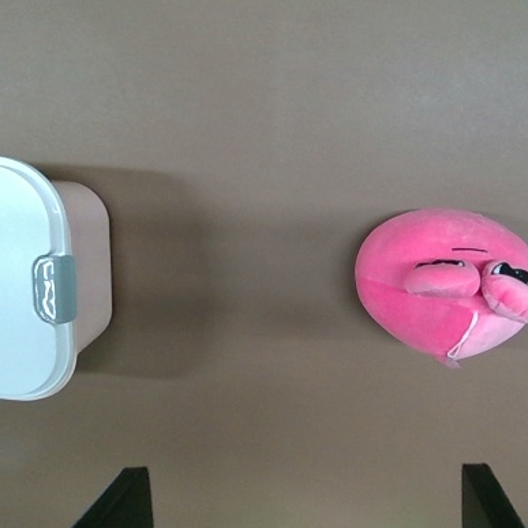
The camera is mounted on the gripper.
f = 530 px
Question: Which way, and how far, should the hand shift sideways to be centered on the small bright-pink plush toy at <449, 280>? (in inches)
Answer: right by 3.9

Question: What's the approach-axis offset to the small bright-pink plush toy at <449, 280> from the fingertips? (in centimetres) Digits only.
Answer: 26.6

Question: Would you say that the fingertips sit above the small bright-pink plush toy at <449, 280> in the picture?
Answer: no

